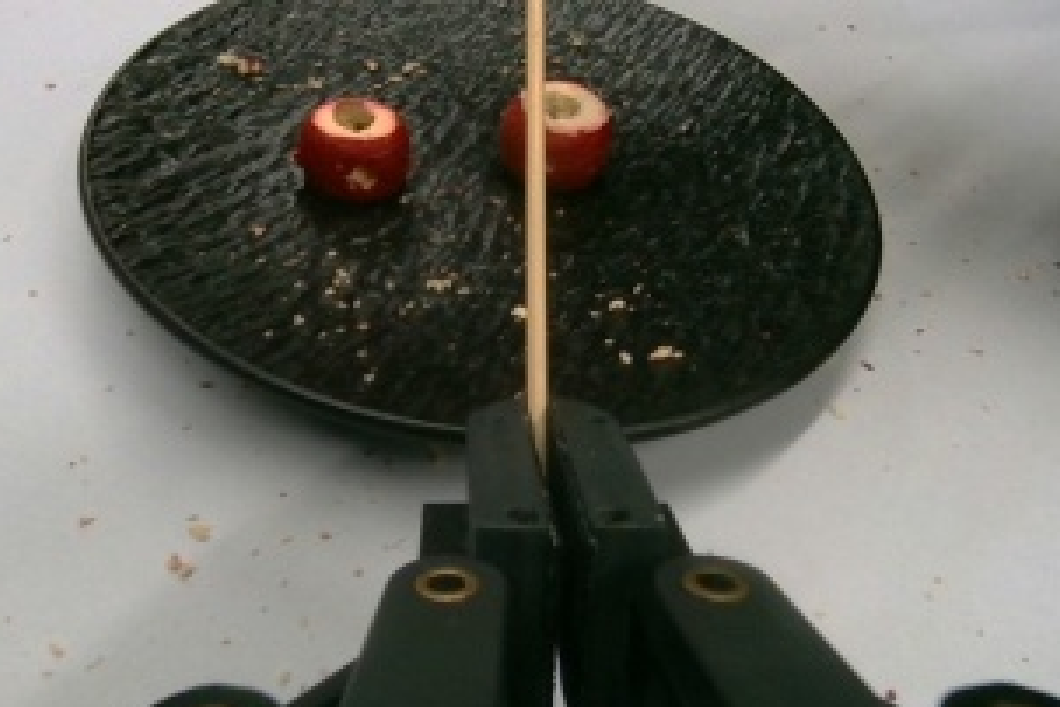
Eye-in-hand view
I'm about to grab the fruit at pixel (351, 148). How wide is it in mm?
=> approximately 29 mm
I need the actual distance from the plate at pixel (697, 264) to the fruit at pixel (351, 148), not the on-screen one. Answer in mm.
=> approximately 93 mm
